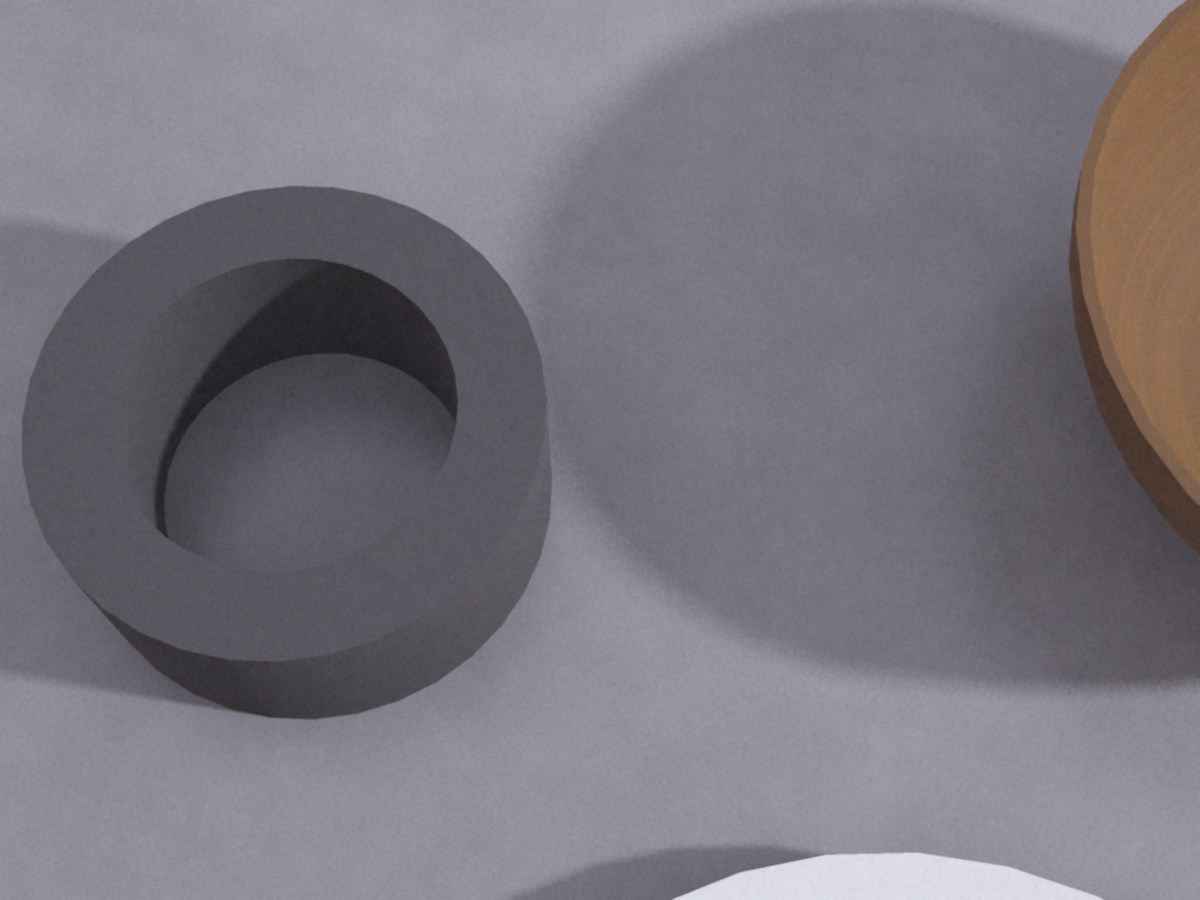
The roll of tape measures 11 cm across.
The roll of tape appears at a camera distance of 40 cm.
